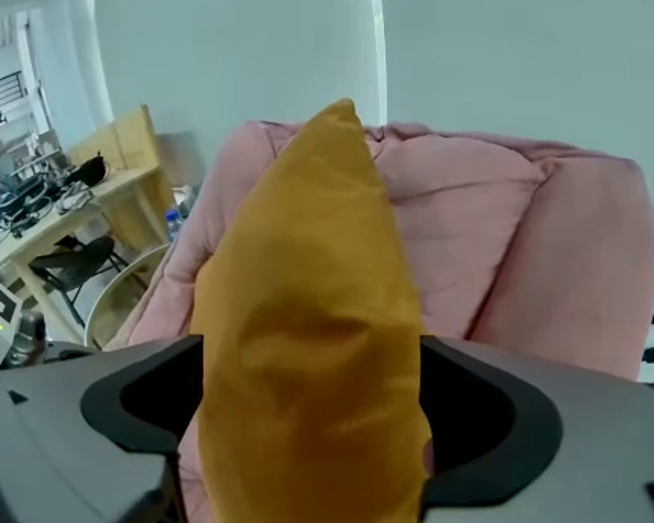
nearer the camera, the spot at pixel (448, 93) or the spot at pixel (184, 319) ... the spot at pixel (184, 319)
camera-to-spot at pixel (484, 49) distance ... 33.5 cm
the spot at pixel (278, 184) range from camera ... 16.8 cm
